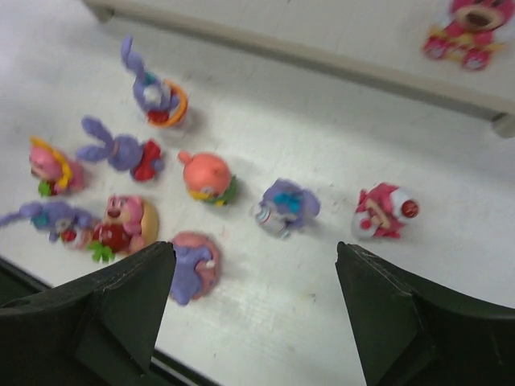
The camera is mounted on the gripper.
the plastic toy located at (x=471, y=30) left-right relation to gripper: Right
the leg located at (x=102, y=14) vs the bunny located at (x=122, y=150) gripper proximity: The bunny
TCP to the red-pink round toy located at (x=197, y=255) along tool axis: 56 millimetres
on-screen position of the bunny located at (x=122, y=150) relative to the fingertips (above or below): Above
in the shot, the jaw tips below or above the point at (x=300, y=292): Above
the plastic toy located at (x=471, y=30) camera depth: 203 millimetres
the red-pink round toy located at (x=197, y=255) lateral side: Left
